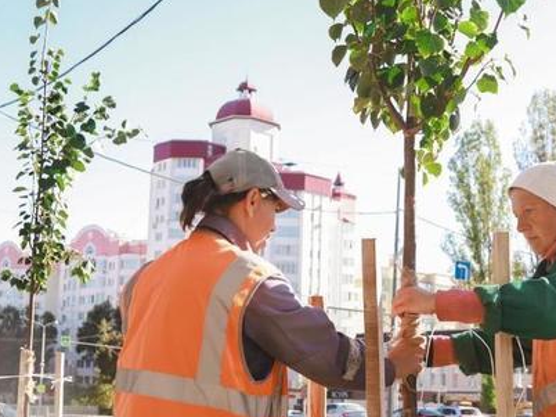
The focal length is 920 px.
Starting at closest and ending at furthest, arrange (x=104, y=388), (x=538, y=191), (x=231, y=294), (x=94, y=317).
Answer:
(x=231, y=294), (x=538, y=191), (x=104, y=388), (x=94, y=317)

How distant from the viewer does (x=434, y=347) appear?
11.2 ft

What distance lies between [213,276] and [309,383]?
3.17ft

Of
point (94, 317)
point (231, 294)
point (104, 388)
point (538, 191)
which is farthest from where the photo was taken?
point (94, 317)

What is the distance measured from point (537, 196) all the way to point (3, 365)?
110 feet

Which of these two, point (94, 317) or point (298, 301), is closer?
point (298, 301)

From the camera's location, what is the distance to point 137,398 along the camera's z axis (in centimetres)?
253

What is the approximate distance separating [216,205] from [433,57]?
3.22ft

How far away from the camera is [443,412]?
33077mm

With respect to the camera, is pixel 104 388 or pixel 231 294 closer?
pixel 231 294

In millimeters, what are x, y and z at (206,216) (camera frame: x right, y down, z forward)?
(-213, 26, 2777)

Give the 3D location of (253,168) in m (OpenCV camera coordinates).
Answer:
(-0.07, -0.12, 2.78)

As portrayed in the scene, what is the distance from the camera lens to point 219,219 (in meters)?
2.75

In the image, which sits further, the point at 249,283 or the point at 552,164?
the point at 552,164

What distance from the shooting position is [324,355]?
2.48 meters

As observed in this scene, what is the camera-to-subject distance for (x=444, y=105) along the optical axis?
3.32 metres

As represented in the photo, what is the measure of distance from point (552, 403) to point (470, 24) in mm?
1400

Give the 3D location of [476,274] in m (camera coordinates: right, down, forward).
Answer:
(7.57, 2.53, 34.53)

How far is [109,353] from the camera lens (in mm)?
59051

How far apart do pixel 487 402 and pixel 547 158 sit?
431 inches

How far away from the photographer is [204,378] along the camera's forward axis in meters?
2.43

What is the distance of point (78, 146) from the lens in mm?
7361

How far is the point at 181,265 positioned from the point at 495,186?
34053 mm
